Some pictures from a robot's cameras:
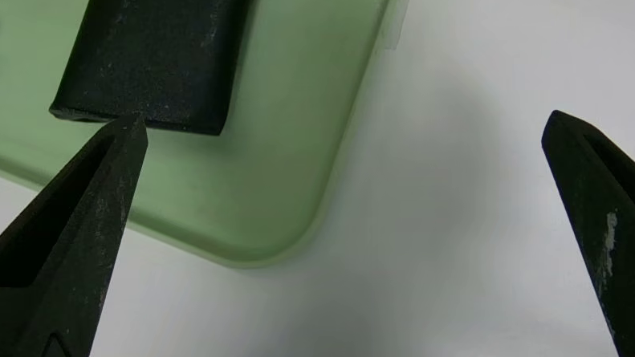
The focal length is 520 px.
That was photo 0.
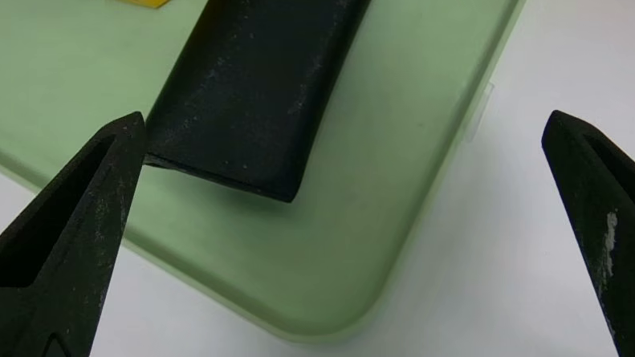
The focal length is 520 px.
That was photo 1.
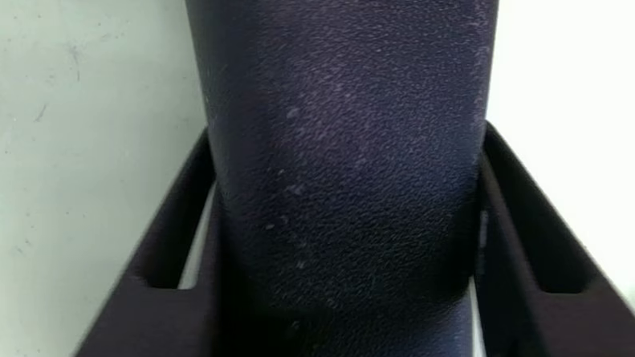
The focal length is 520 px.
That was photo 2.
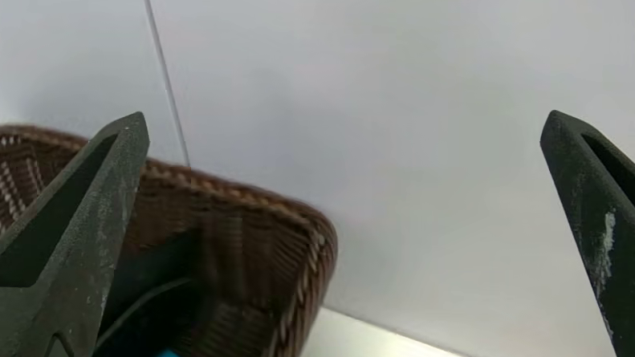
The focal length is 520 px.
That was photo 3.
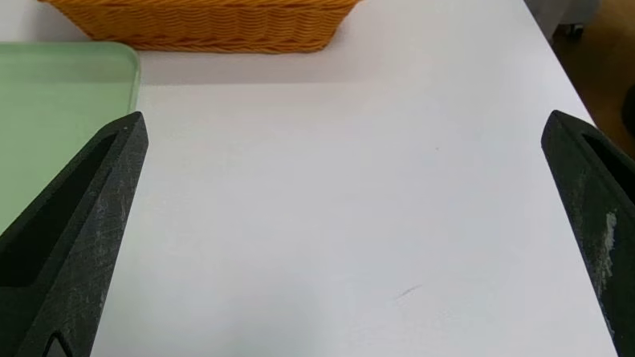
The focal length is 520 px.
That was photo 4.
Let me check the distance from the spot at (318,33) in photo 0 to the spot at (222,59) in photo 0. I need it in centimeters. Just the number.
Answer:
4.8
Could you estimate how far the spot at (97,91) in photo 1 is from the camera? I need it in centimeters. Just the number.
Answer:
26.6
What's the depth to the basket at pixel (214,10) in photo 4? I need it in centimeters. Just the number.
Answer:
41.7
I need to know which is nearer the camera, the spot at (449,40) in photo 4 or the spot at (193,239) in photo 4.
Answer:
spot at (193,239) in photo 4
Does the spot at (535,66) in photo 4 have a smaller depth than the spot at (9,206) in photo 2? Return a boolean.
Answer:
False
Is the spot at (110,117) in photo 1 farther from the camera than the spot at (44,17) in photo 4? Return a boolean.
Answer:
False
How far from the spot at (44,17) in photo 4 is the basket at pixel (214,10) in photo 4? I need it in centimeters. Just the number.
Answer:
19.8
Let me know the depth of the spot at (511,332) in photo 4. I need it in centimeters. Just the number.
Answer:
34.7
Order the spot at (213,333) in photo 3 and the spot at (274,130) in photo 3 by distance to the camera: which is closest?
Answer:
spot at (274,130) in photo 3
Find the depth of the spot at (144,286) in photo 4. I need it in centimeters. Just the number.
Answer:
34.3
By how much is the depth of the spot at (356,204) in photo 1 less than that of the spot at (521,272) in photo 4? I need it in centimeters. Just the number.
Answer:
14.3
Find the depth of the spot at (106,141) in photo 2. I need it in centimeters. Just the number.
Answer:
13.0
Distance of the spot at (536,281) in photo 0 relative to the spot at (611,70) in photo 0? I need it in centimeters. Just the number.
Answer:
8.9
